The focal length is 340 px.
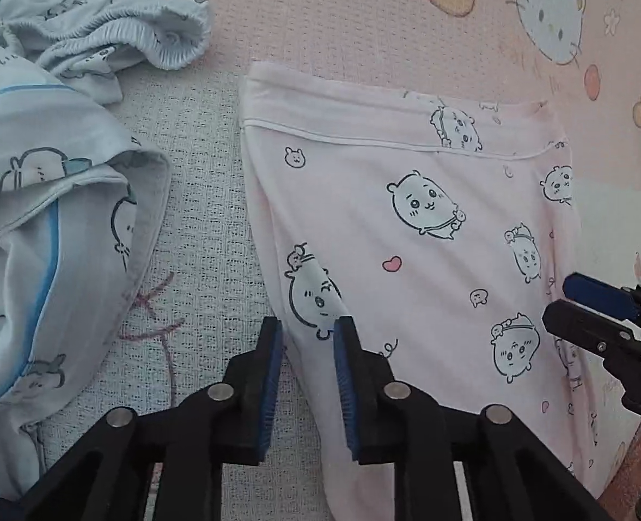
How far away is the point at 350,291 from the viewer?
141 mm

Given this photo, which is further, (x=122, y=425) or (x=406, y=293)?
(x=406, y=293)

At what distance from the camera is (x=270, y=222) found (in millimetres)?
139

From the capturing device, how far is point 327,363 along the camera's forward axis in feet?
0.41

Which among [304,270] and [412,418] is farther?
[304,270]

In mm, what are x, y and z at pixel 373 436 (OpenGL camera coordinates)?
(12, -38, -66)

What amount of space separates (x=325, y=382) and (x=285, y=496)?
0.07 metres

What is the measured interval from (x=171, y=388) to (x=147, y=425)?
2.73 inches

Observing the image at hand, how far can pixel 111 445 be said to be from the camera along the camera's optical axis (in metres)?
0.05

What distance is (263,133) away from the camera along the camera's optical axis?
14.3 centimetres

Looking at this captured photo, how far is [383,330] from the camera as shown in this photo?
0.464 feet

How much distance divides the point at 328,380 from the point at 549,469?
3.47 inches

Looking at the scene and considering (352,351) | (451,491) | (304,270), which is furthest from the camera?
(304,270)

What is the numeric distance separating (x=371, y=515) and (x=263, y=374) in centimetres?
10.5

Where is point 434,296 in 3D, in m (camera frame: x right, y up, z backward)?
(0.054, -0.017, -0.152)

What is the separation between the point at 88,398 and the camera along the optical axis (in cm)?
11.0

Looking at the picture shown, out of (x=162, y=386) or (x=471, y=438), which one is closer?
(x=471, y=438)

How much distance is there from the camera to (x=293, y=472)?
0.14 meters

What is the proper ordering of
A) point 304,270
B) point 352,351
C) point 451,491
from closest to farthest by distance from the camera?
point 451,491
point 352,351
point 304,270

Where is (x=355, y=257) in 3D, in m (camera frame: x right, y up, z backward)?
(0.015, 0.001, -0.145)

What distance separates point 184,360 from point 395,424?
0.10 metres

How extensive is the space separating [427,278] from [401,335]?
3.0 cm

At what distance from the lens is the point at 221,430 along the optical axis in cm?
6.5
